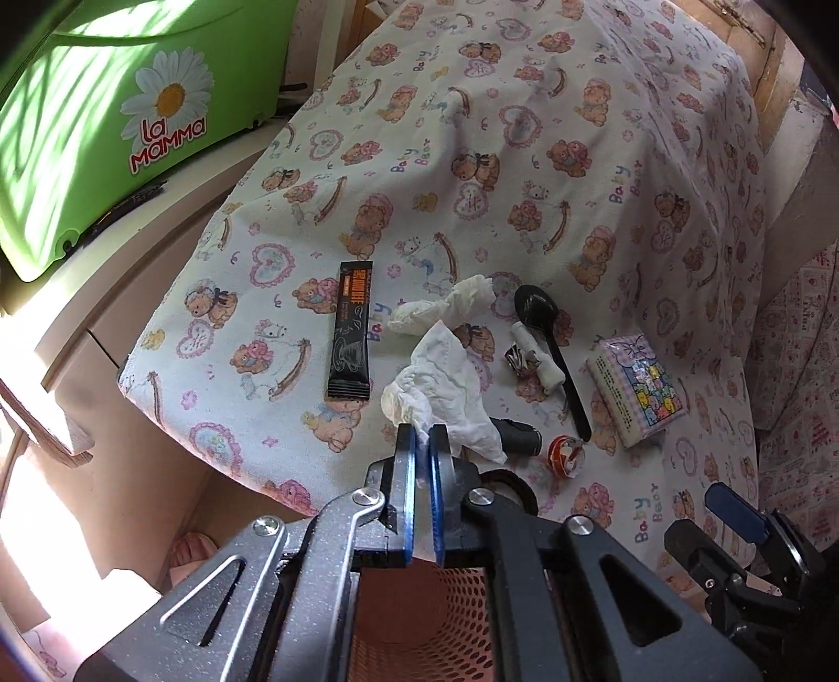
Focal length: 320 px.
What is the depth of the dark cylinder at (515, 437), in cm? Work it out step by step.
Real size ≈ 1.8 cm
Edge pixels: (513, 455), (517, 421)
Apparent size = √((517 - 513)² + (455 - 421)²) = 34 px
Distance = focal length × real size / apparent size = 320 × 1.8 / 34 = 16.9 cm
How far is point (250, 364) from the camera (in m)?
0.16
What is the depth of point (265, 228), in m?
0.20
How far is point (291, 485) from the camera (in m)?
0.13
